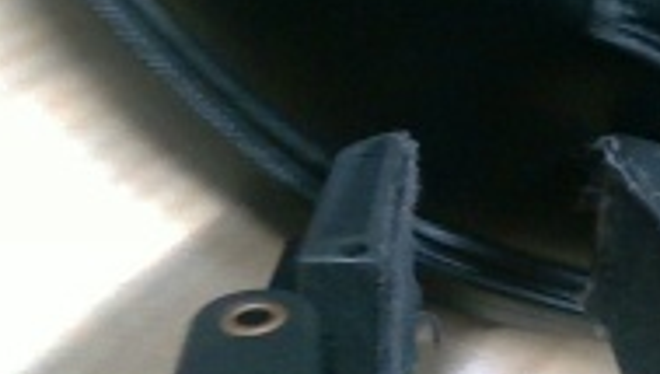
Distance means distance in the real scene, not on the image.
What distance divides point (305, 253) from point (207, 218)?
0.05m

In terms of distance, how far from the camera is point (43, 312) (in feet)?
0.38

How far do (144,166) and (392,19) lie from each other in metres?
0.05

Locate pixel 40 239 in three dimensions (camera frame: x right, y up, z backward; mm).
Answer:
(-43, -8, -121)

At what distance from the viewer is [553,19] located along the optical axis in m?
0.10

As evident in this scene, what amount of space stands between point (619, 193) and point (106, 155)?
0.269ft

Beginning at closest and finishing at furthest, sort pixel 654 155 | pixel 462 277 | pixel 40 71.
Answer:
pixel 654 155, pixel 462 277, pixel 40 71

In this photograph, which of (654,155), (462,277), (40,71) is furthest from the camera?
(40,71)

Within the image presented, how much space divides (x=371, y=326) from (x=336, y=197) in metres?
0.02

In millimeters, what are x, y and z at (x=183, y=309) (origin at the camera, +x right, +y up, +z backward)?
(-22, -19, -122)

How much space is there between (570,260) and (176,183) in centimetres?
6.4

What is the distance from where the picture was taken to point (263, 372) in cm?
6.3

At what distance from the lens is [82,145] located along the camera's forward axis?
128 mm

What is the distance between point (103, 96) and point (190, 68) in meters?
0.03

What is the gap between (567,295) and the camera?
110 millimetres

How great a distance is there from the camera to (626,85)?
8.9 cm

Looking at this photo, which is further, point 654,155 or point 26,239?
point 26,239

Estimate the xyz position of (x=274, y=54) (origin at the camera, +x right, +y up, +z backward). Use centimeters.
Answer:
(-0.7, 1.8, -10.5)

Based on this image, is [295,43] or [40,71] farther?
[40,71]

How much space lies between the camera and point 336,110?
10.6 cm

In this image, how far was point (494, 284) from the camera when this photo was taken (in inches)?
4.33

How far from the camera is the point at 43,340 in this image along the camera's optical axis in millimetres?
115

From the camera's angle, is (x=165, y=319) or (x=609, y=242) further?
(x=165, y=319)
